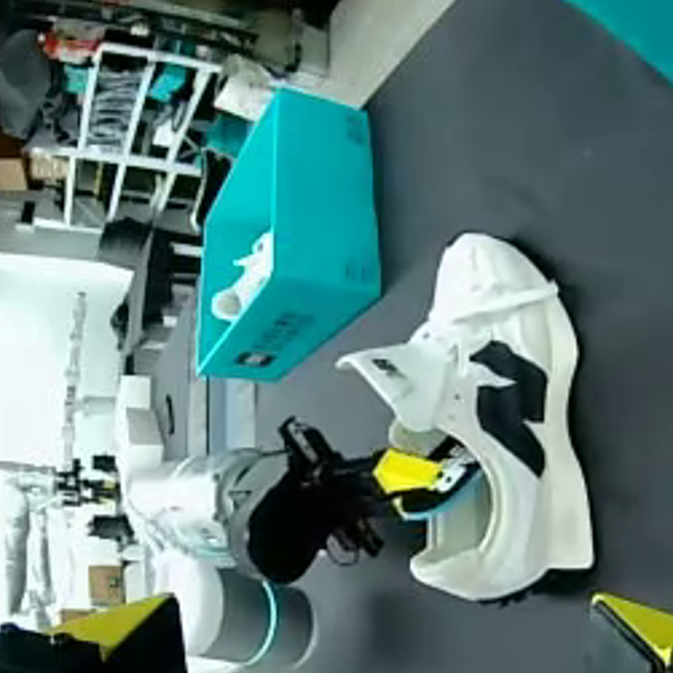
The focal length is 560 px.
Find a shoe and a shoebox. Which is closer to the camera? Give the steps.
Shoe: pixel (486, 371), depth: about 38.5 cm
Shoebox: pixel (301, 183), depth: about 63.5 cm
Compare the depths: 38.5 < 63.5
Answer: shoe
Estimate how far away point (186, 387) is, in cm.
172.6
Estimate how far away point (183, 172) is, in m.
4.015
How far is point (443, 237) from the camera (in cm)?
56.0
